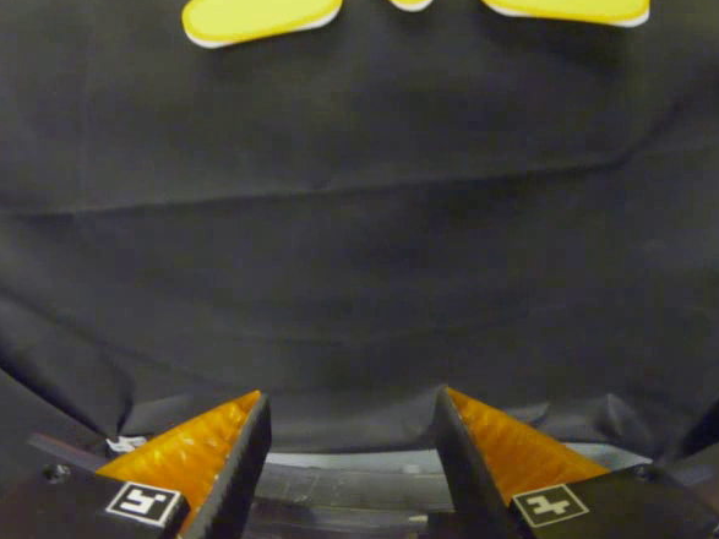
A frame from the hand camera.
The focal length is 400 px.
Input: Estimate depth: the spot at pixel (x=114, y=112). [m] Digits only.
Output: 0.292
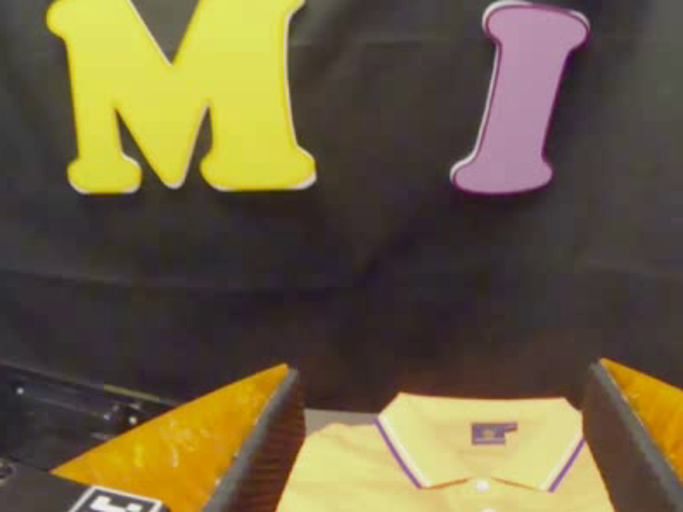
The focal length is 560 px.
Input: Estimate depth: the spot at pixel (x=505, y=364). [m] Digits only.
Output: 0.857
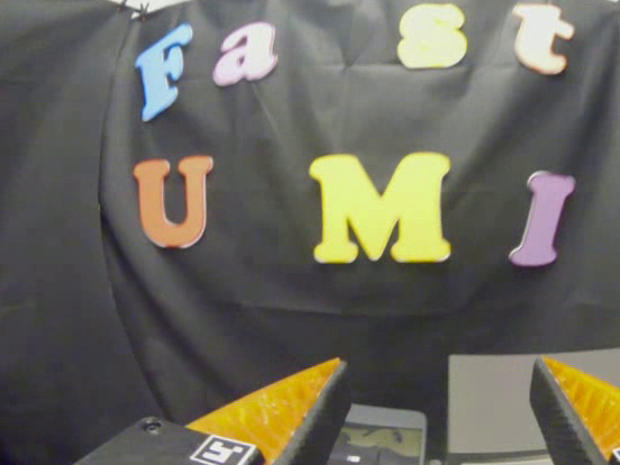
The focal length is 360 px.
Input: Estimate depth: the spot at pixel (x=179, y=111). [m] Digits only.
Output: 1.073
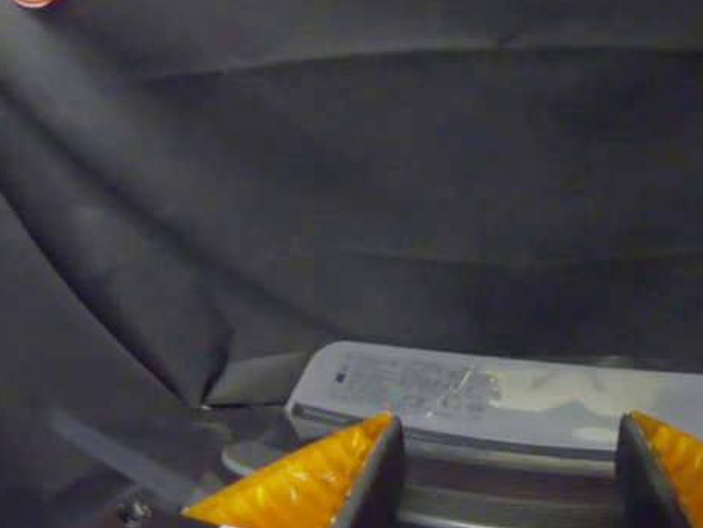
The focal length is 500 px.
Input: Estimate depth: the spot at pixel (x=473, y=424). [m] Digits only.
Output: 0.312
